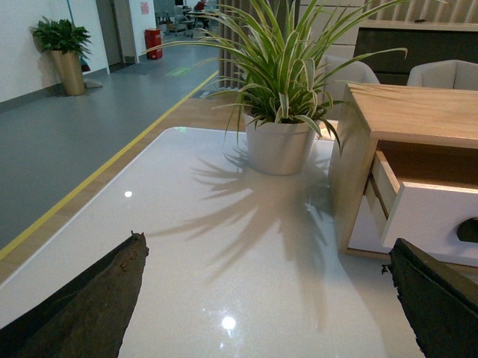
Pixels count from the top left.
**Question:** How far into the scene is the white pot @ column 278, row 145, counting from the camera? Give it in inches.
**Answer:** 24.4 in

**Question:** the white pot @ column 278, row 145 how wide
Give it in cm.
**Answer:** 13.5 cm

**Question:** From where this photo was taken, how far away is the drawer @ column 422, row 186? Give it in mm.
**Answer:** 269 mm

